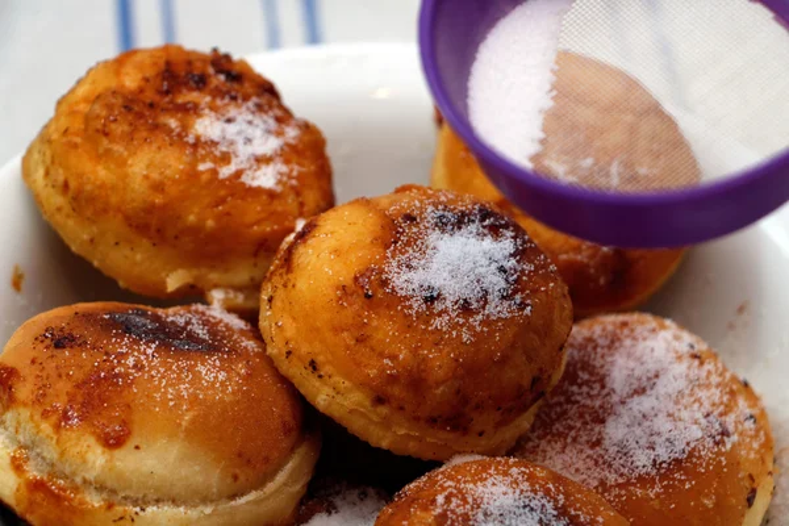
Determine the physical width of the doughnut near [418, 322].
Answer: The real width of the doughnut near [418, 322] is roughly 6.6 cm.
